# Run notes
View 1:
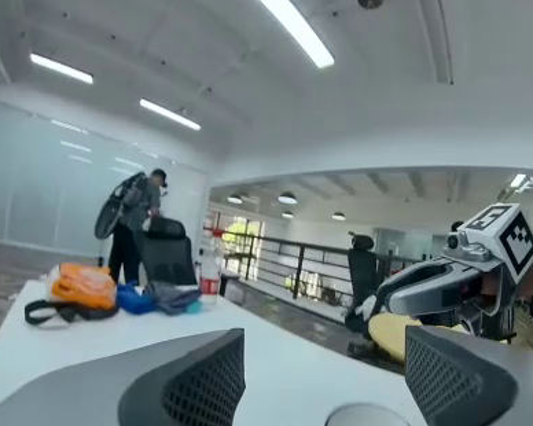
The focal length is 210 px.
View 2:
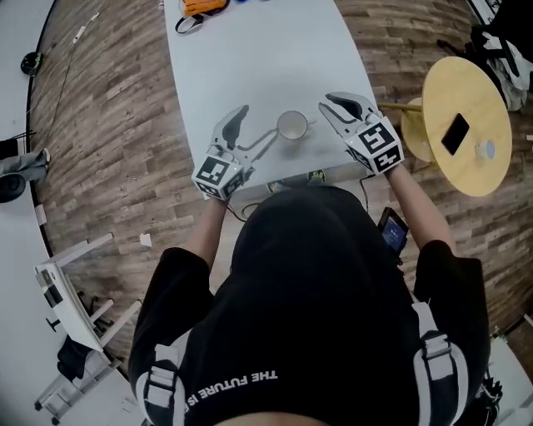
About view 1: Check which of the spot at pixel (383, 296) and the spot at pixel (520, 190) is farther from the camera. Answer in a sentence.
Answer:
The farther one is the spot at pixel (520, 190).
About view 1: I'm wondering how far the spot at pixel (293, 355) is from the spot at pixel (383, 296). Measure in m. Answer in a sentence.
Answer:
The distance is about 0.30 metres.
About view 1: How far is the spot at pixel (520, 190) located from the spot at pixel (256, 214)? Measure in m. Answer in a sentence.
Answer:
My estimate is 6.76 metres.
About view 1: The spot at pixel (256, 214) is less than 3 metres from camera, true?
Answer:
No.
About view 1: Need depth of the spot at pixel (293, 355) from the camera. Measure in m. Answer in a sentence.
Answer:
I'd say 0.40 metres.
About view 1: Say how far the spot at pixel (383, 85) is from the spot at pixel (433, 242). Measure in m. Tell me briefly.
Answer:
~4.92 metres
